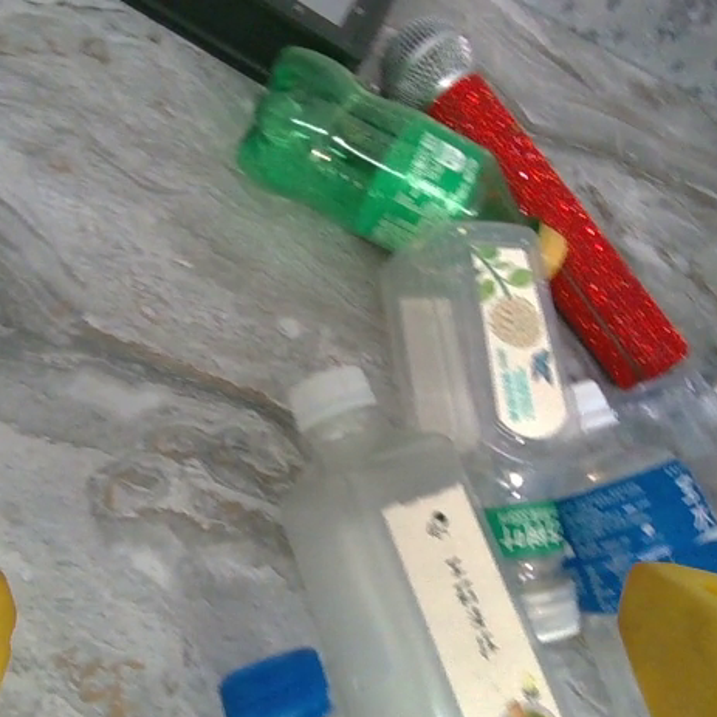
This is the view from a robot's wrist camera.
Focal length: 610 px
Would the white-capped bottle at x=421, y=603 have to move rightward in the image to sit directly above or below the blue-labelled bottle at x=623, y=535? yes
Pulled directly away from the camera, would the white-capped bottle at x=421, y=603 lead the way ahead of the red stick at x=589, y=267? no
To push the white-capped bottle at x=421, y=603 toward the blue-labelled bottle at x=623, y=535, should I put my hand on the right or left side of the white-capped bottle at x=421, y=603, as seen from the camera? left
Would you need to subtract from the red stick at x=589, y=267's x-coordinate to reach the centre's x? yes
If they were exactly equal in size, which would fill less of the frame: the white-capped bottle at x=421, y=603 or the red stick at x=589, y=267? the red stick
